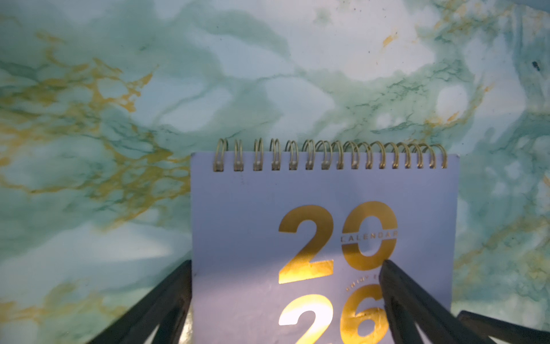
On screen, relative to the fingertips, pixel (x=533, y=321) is lower.
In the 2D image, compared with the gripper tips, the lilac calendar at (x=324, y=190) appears higher.
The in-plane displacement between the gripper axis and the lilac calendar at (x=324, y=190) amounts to 2 cm right and 3 cm up.
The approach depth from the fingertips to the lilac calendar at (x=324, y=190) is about 2 cm.
